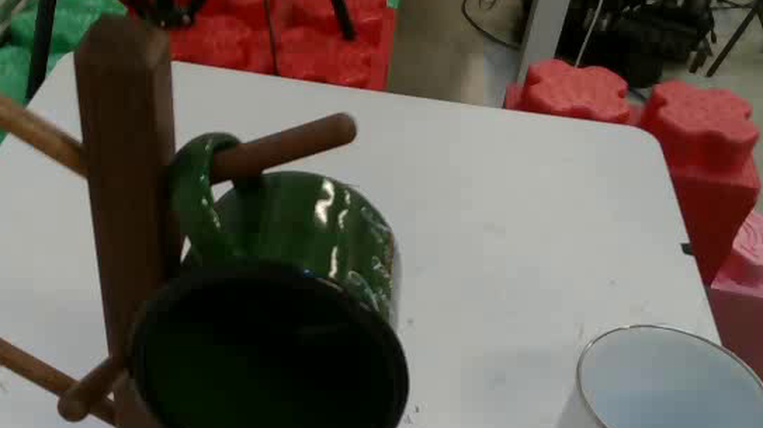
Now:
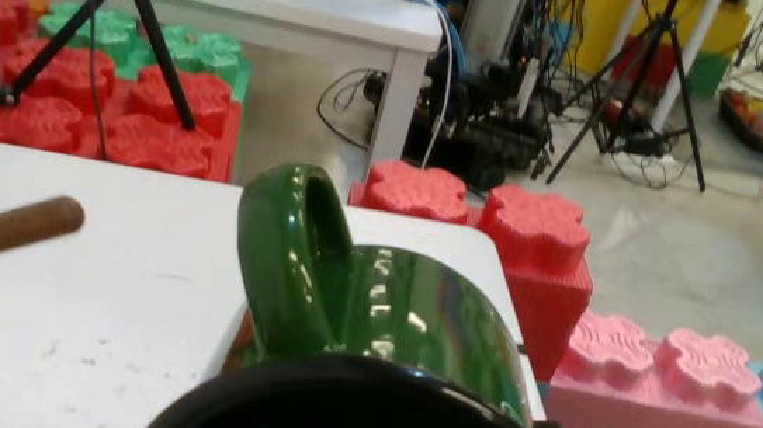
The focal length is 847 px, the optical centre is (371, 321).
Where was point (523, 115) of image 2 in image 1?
[683, 3]
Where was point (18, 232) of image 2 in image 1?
[305, 146]
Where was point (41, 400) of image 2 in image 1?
hidden
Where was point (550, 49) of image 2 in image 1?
out of view
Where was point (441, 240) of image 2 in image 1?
[601, 141]
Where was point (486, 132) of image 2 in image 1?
[643, 24]
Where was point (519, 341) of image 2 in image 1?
[685, 242]
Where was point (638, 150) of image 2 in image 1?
out of view
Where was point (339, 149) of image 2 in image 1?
[484, 49]
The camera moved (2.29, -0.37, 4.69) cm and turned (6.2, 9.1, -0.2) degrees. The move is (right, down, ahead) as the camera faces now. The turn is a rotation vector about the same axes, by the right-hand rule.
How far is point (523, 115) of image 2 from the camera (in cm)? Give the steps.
Match in image 1: (683, 3)
Lens distortion: small
Corrected for the turn = (683, 3) rotated by (-6.2, -9.1, 0.2) degrees = (531, 116)
Disparity in x = 531 - 523 = 8 px, too small to triangulate
Estimated depth ~ 229.7 cm
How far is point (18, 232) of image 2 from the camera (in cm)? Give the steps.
Match in image 1: (305, 146)
Lens distortion: small
Corrected for the turn = (305, 146) rotated by (-6.2, -9.1, 0.2) degrees = (169, 236)
Disparity in x = 169 - 18 = 151 px
Pixels from centre = 169 - 371 = -202 px
Depth = (focal length * move right - pixels from centre * move ahead) / disparity = (847 * 2.29 - (-202) * 4.69) / 151 = (1939.63 - (-947.38)) / 151 = 2887.01 / 151 = 19.1 cm
